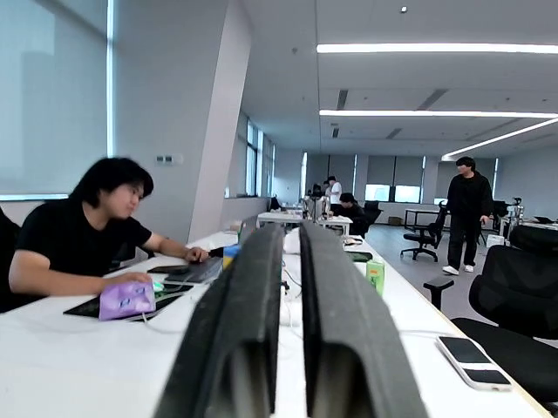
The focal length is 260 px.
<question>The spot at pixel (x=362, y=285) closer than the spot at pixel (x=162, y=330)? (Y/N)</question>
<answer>Y</answer>
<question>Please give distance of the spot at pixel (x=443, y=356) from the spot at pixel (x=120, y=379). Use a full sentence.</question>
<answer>The straight-line distance between the spot at pixel (x=443, y=356) and the spot at pixel (x=120, y=379) is 0.633 metres.</answer>
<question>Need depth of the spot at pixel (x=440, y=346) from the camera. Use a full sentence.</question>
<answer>In camera coordinates, the spot at pixel (x=440, y=346) has a depth of 0.596 metres.</answer>
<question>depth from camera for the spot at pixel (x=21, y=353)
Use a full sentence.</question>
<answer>Relative to the camera, the spot at pixel (x=21, y=353) sits at a depth of 0.502 metres.</answer>
